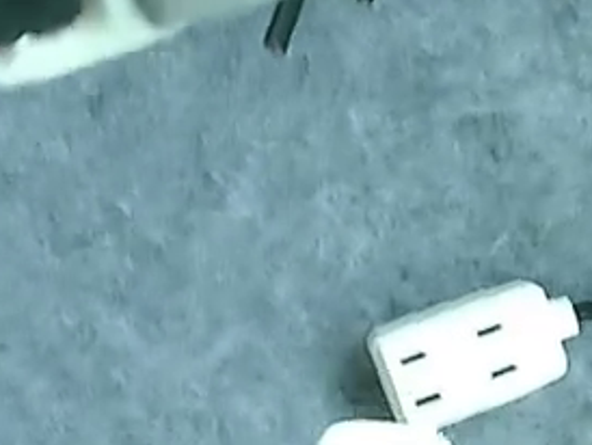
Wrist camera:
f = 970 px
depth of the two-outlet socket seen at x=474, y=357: 24.9 cm
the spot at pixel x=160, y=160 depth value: 26.8 cm
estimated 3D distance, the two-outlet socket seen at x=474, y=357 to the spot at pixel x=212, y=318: 7.1 cm
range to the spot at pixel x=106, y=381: 26.4 cm
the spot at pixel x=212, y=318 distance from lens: 26.6 cm
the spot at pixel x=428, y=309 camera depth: 26.1 cm
